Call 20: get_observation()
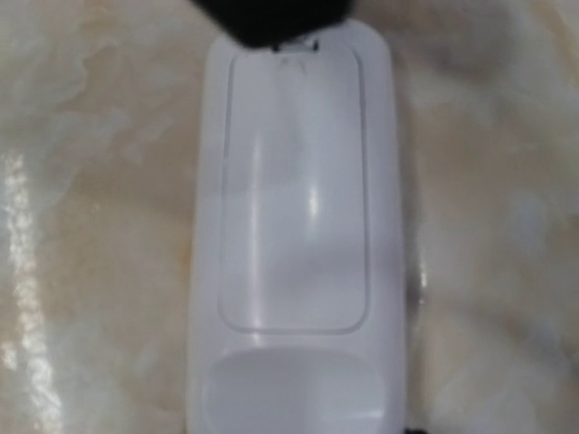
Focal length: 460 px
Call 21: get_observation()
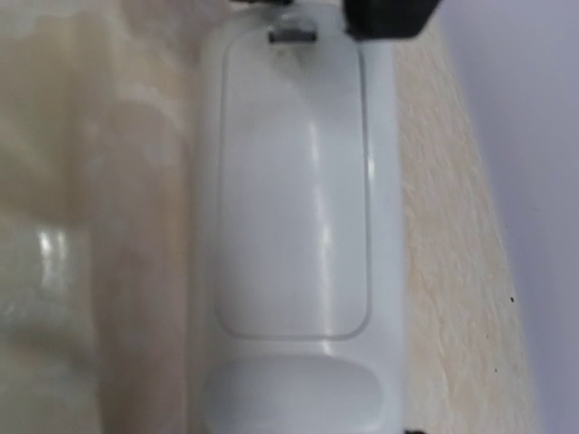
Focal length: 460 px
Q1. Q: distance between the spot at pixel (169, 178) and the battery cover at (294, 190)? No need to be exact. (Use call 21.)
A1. 0.06 m

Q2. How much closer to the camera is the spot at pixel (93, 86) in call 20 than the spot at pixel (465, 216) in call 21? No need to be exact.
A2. 0.23 m

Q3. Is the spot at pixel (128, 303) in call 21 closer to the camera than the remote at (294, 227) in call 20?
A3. No

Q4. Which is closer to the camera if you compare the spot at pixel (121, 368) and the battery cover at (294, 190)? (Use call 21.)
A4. The battery cover at (294, 190)

